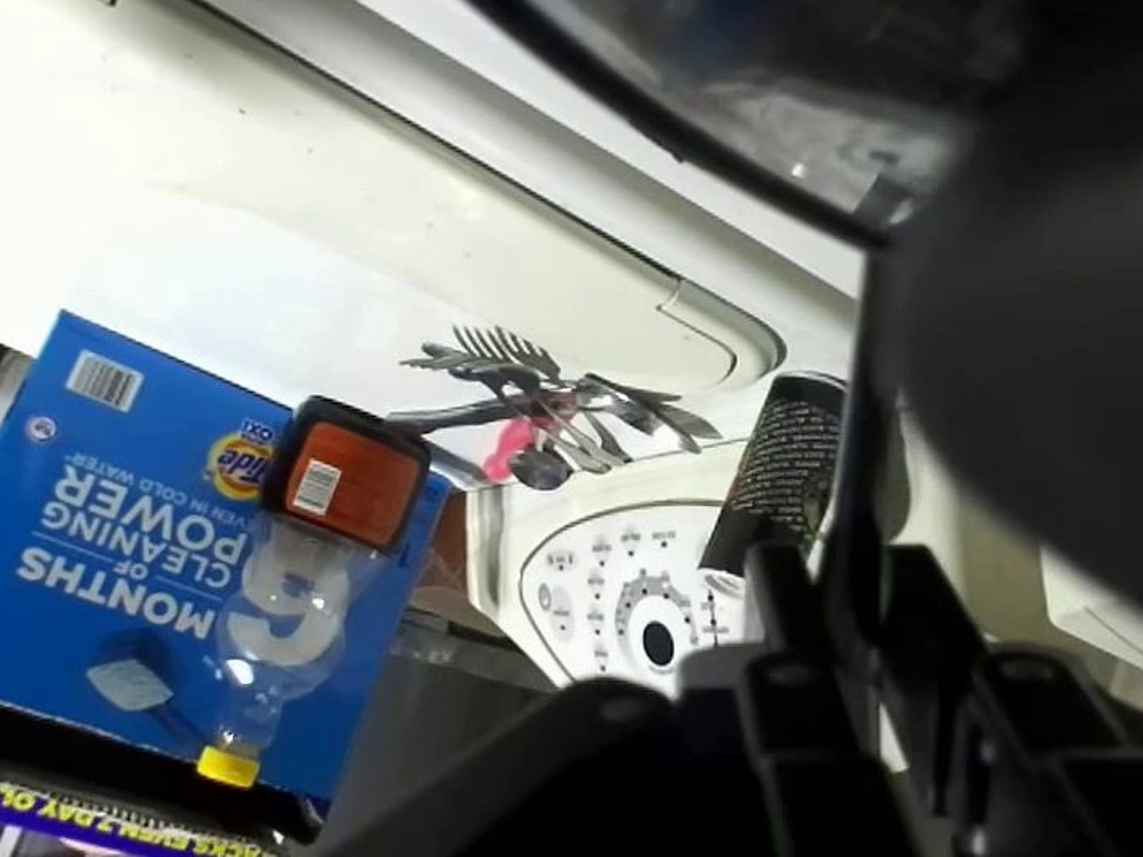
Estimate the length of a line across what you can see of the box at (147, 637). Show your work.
Real size ≈ 30.8 cm
Opposite edges: (62, 834), (253, 395)
Size in the image = sqrt((253 - 62)^2 + (834 - 395)^2) = 479 px
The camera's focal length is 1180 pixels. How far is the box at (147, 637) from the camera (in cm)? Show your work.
Depth = focal length * real size / size in the image = 1180 * 30.8 / 479 = 75.9 cm
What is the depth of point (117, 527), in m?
0.78
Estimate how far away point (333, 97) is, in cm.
38.1
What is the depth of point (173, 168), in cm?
44.5
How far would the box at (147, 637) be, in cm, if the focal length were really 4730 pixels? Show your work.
Depth = focal length * real size / size in the image = 4730 * 30.8 / 479 = 304.1 cm
